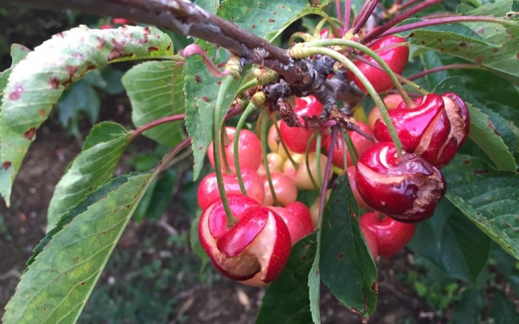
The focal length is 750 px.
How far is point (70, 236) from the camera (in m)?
0.219
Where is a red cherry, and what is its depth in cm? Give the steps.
Pixel: (398, 183)
Edges: (357, 162), (437, 203)
Span in pixels = sqrt((437 - 357)^2 + (203 - 162)^2) = 90 px
True span: about 2.5 cm
Distance = focal length * true span / span in pixels = 750 * 2.5 / 90 = 20.8 cm
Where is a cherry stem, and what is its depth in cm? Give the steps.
Pixel: (217, 146)
Edges: (222, 78), (228, 225)
Span in pixels = sqrt((228 - 222)^2 + (225 - 78)^2) = 147 px
True span: about 3.7 cm
Distance = focal length * true span / span in pixels = 750 * 3.7 / 147 = 18.9 cm
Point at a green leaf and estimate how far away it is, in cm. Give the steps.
Pixel: (346, 254)
Edges: (337, 180), (362, 316)
Span in pixels = sqrt((362 - 337)^2 + (316 - 180)^2) = 138 px
True span: about 4.5 cm
Distance = focal length * true span / span in pixels = 750 * 4.5 / 138 = 24.5 cm
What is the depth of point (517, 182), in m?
0.239
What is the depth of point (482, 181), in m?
0.244
